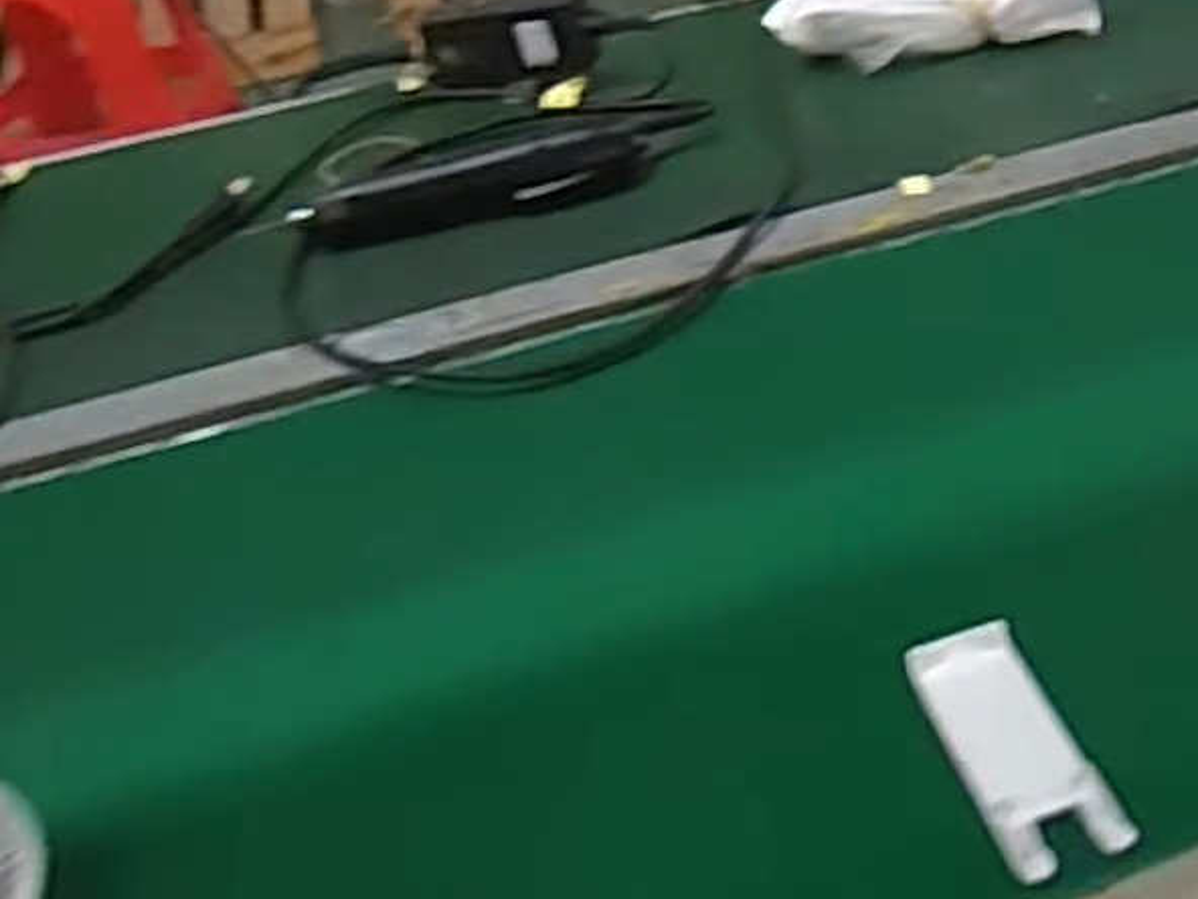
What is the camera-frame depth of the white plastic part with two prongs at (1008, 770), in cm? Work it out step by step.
Edges: (923, 642), (1052, 879)
True size parallel to the image plane ≈ 9.6 cm
Size in pixels = √((1052 − 923)² + (879 − 642)²) = 270 px
Focal length ≈ 1460 px
Distance = focal length × true size ÷ size in pixels = 1460 × 9.6 ÷ 270 = 51.9 cm
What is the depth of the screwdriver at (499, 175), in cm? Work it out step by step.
Edges: (314, 197), (703, 122)
True size parallel to the image plane ≈ 23.3 cm
Size in pixels = √((703 − 314)² + (197 − 122)²) = 396 px
Distance = focal length × true size ÷ size in pixels = 1460 × 23.3 ÷ 396 = 85.9 cm
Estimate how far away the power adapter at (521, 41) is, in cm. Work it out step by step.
Edges: (424, 57), (597, 40)
True size parallel to the image plane ≈ 11.5 cm
Size in pixels = √((597 − 424)² + (57 − 40)²) = 174 px
Distance = focal length × true size ÷ size in pixels = 1460 × 11.5 ÷ 174 = 96.5 cm
